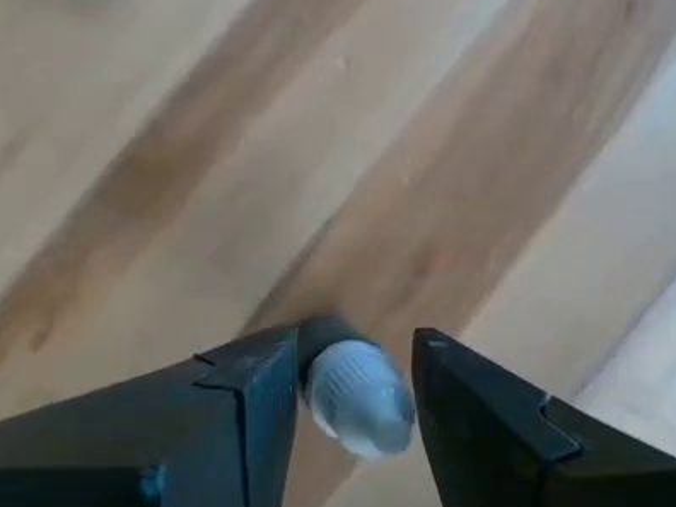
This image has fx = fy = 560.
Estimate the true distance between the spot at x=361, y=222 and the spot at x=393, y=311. 2 centimeters.
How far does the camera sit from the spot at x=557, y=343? 15 centimeters.
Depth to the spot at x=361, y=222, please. 13 centimeters.
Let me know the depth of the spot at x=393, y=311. 14 centimeters.
